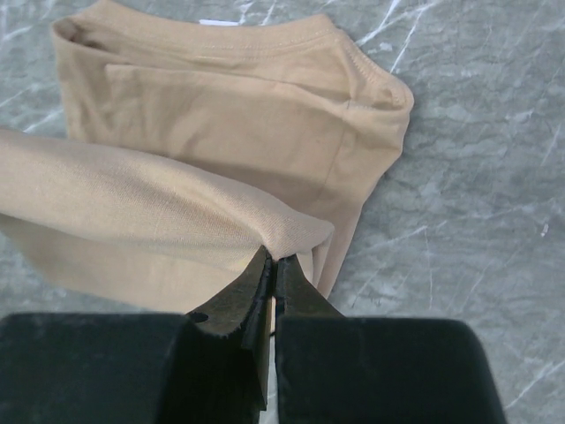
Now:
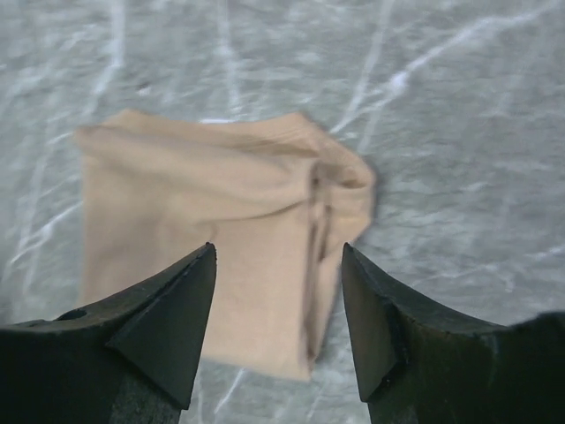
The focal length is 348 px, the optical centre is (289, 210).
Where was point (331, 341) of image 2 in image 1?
[342, 285]
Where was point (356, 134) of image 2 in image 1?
[391, 46]
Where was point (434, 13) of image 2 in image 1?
out of view
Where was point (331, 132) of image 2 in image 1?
[362, 41]
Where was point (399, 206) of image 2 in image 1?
[433, 135]
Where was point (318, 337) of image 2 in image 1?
[330, 281]
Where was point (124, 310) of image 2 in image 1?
on the gripper
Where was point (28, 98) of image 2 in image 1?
out of view
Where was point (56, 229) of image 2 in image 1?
hidden
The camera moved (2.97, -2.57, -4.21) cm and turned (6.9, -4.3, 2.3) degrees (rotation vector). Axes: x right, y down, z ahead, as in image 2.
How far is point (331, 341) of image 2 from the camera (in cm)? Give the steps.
Same point in image 1: (342, 285)
Lens distortion: small
Corrected for the turn = (342, 285) rotated by (-6.9, 4.3, -2.3) degrees = (375, 329)
Shift in x = 375 - 331 = 44 px
Pixels from centre = 375 - 289 = 86 px
Depth = (focal length × move right - pixels from centre × move ahead) / shift = (348 × 2.97 - 86 × (-4.21)) / 44 = (1033.56 - (-362.06)) / 44 = 1395.62 / 44 = 31.7 cm
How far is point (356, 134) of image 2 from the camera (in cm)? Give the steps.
Same point in image 1: (391, 46)
Lens distortion: small
Corrected for the turn = (391, 46) rotated by (-6.9, 4.3, -2.3) degrees = (409, 87)
Shift in x = 409 - 356 = 53 px
Pixels from centre = 409 - 289 = 120 px
Depth = (focal length × move right - pixels from centre × move ahead) / shift = (348 × 2.97 - 120 × (-4.21)) / 53 = (1033.56 - (-505.2)) / 53 = 1538.76 / 53 = 29.0 cm
